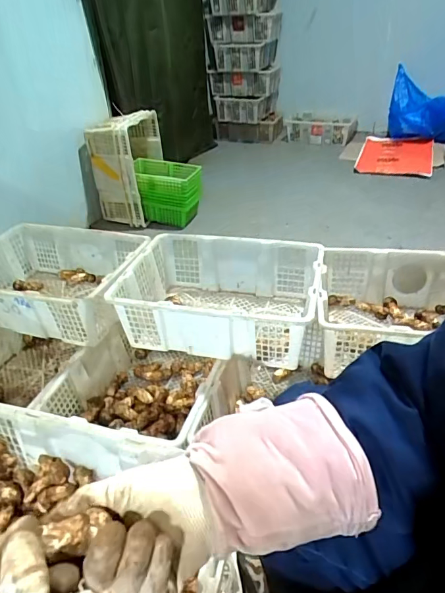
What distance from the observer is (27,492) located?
0.597 metres

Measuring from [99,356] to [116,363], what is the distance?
0.077 m

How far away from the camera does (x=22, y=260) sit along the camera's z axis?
142.4cm

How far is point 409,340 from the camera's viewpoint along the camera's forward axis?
2.705 ft

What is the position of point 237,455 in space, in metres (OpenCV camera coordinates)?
(0.011, 0.124, 0.325)

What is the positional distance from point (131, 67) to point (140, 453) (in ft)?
6.511

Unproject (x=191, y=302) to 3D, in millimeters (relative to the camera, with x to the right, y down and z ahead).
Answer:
(-92, 17, 1237)

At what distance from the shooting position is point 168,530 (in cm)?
30.6

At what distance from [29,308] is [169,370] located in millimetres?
409

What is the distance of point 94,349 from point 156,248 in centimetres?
33.3

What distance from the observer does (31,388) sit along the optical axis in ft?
3.917

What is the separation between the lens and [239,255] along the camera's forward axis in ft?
3.927

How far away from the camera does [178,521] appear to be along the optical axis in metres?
0.310

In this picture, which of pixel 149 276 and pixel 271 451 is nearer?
pixel 271 451

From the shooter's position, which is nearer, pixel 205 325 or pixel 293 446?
pixel 293 446

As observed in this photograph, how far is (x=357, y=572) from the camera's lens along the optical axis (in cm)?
39.6

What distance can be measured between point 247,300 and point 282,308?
0.107m

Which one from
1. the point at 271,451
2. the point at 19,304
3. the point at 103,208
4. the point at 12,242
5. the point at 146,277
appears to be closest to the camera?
the point at 271,451

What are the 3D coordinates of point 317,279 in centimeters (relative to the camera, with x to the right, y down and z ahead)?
(22.9, -4.2, 101.1)

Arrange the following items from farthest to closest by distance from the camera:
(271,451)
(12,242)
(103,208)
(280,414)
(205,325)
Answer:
(103,208) > (12,242) > (205,325) > (280,414) > (271,451)

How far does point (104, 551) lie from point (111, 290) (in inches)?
31.15

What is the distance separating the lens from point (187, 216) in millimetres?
2090

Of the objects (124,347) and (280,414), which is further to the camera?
(124,347)
